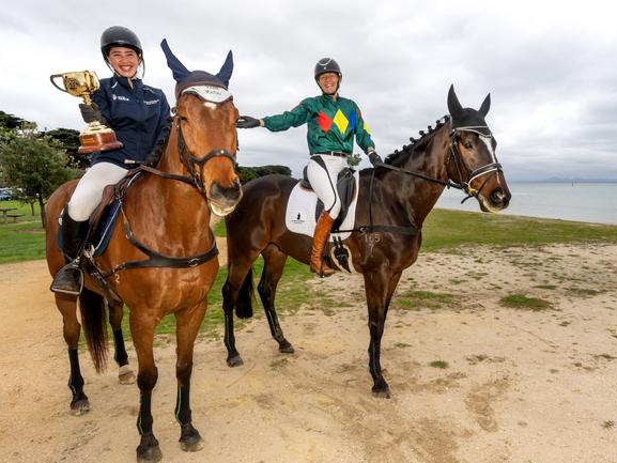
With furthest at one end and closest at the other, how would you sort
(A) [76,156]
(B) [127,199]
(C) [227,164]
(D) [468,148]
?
(A) [76,156]
(D) [468,148]
(B) [127,199]
(C) [227,164]

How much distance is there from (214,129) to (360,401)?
3511mm

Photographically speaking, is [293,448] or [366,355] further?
[366,355]

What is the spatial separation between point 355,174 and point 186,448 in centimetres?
378

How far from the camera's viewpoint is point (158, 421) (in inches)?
156

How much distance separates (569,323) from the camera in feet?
21.9

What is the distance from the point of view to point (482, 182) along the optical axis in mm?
4228

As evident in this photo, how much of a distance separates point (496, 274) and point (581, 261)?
3.38 m

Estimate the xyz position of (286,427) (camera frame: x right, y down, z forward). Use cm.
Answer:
(-24, 205, 385)

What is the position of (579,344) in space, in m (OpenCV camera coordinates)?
(4.14, 1.74, 5.80)

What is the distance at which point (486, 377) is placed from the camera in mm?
4882

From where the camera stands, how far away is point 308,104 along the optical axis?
4.96 meters

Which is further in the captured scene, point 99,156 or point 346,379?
point 346,379

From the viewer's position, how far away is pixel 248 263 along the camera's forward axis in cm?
567

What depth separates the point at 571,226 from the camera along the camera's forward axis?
62.8ft

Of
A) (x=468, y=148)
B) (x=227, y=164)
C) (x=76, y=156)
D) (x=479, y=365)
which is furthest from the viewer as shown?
(x=76, y=156)

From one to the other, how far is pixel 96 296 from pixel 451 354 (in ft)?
16.3

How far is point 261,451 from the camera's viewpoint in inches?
138

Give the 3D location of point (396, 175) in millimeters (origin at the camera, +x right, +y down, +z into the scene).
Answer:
(1149, -732, 4890)

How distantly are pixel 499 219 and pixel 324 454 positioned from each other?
2285 cm

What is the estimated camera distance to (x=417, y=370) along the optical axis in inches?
201

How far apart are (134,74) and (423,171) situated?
346cm
